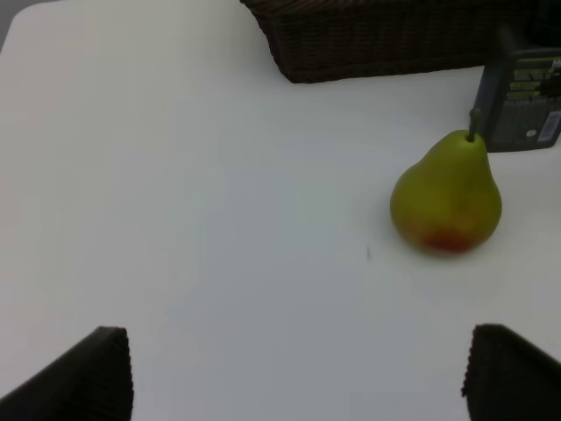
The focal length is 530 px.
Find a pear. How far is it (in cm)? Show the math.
Position in the image: (447, 205)
Edge pixels: (425, 156), (493, 231)
Size in pixels = √((493 - 425)² + (231 - 156)²) = 101 px
Real size ≈ 6.5 cm
Distance from the camera = focal length · real size / size in pixels = 530 · 6.5 / 101 = 34.1 cm
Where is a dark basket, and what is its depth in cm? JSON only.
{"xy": [322, 39], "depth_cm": 45.3}
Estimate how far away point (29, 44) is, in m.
0.538
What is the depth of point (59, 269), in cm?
37.0
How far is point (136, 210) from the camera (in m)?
0.400
